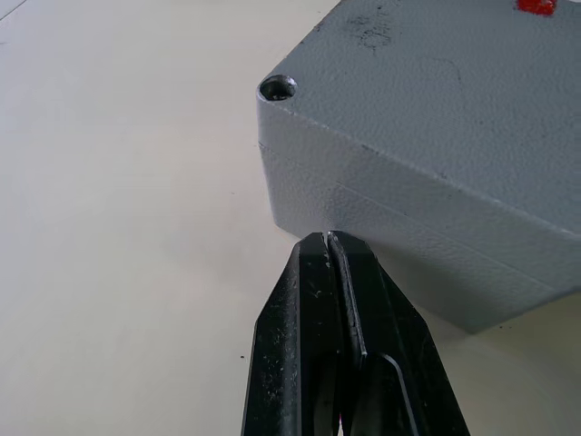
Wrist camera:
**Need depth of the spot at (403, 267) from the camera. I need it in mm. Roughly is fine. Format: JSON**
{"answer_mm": 92}

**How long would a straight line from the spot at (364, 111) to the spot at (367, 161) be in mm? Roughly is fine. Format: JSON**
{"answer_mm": 11}

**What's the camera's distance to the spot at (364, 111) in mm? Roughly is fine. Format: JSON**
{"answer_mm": 73}

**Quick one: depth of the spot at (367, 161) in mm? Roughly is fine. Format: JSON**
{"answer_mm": 71}

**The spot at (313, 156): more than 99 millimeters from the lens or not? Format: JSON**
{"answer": false}

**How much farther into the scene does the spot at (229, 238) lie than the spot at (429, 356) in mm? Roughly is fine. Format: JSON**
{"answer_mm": 61}

